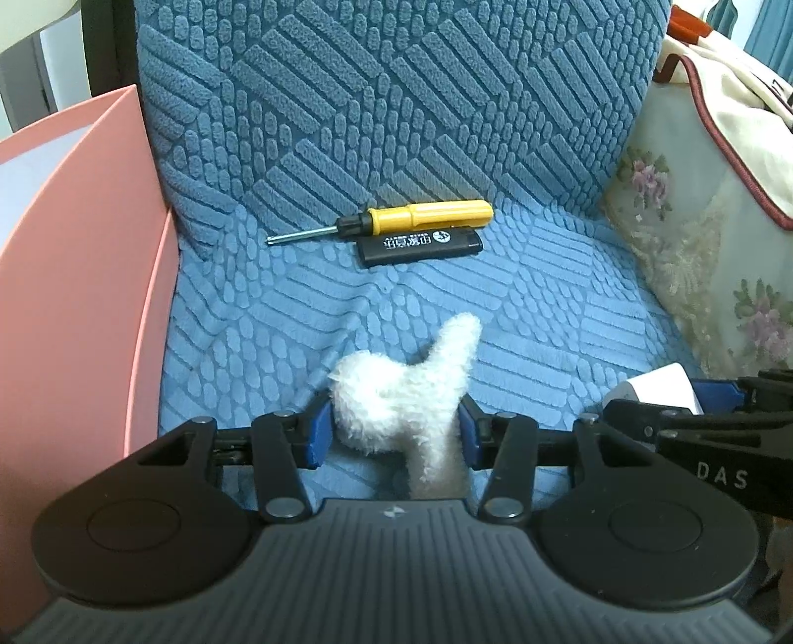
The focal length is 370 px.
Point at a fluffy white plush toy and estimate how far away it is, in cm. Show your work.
Location: (389, 405)
Endpoints: (332, 398), (457, 407)
Size in pixels = √((457 − 332)² + (407 − 398)²) = 125 px
Physical size ≈ 4.7 cm
Distance from the camera = focal length × physical size / size in pixels = 370 × 4.7 / 125 = 13.9 cm
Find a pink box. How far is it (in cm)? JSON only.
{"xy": [89, 251], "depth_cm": 10.7}
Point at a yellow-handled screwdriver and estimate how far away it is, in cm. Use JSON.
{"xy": [475, 213], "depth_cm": 26.1}
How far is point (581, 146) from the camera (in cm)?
24.6
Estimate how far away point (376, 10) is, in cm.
15.3
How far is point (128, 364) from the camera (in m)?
0.13
